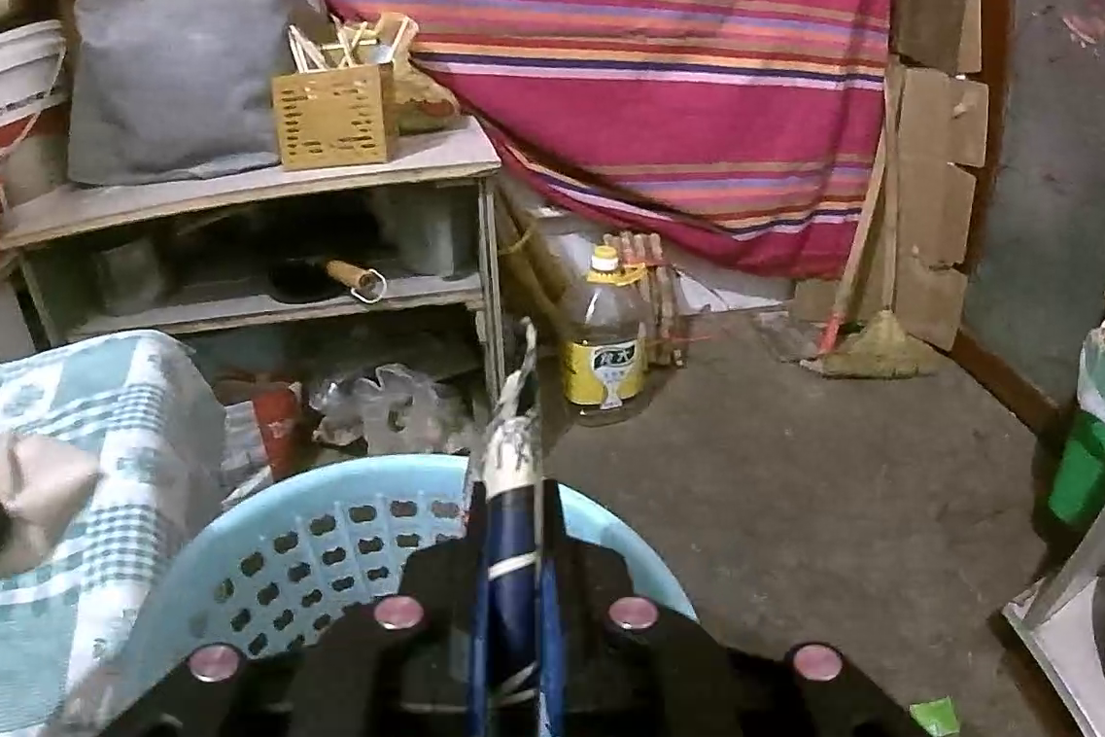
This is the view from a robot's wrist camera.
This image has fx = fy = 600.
[request] Which direction, right or left, gets the light blue basket located at (323, 543) over to the oil bottle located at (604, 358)?
[reply] Right.
[request] Assess: is the oil bottle too wide for a finger spread of 350 millimeters?
[reply] No.
[request] The oil bottle doesn't move, so does the light blue basket located at (323, 543) have to travel farther from the camera or closer to the camera to get to it?
[reply] Farther.
[request] To get the oil bottle onto the light blue basket located at (323, 543), is the required image direction down or up?
[reply] Down.
